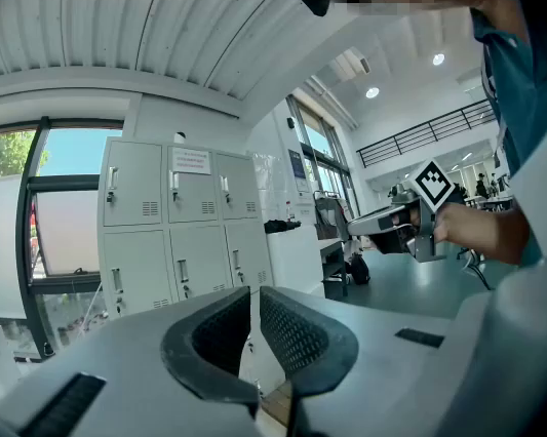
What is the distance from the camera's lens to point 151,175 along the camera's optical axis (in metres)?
0.604

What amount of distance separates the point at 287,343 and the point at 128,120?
1.684 metres

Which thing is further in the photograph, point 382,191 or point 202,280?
point 382,191

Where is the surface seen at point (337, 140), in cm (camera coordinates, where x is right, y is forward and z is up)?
(253.3, 550.7, 301.7)

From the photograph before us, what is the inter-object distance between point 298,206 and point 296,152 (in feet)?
3.239

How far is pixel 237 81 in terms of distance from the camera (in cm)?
137.4

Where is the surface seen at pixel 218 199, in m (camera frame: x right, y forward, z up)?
(-0.317, 0.847, 0.109)

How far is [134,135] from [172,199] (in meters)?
0.908

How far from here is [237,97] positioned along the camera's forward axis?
63.89 inches

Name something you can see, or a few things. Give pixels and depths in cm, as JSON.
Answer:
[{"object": "lockers", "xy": [177, 228], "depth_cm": 66.1}]

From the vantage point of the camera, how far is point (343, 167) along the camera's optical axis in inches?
194.16

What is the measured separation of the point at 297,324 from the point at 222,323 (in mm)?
42

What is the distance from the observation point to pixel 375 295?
1.732 meters

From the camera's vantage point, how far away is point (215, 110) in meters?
1.517

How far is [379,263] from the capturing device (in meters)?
2.767

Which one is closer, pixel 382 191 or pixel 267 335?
pixel 267 335

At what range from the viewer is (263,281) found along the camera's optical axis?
3.138 ft

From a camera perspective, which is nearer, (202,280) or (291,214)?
(202,280)
